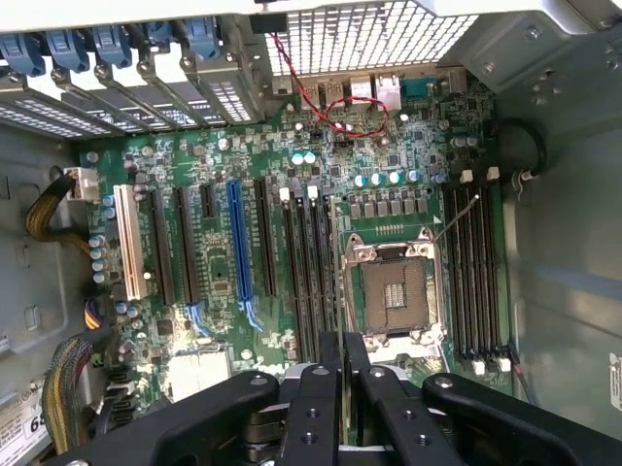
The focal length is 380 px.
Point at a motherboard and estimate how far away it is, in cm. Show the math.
Position in the image: (243, 242)
Endpoints: (92, 261), (502, 233)
Span in pixels = √((502 - 92)² + (261 - 233)²) = 411 px
Physical span ≈ 32.1 cm
Distance = focal length · physical span / span in pixels = 380 · 32.1 / 411 = 29.7 cm
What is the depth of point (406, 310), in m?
0.305
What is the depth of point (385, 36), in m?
0.203
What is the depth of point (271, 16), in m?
0.153
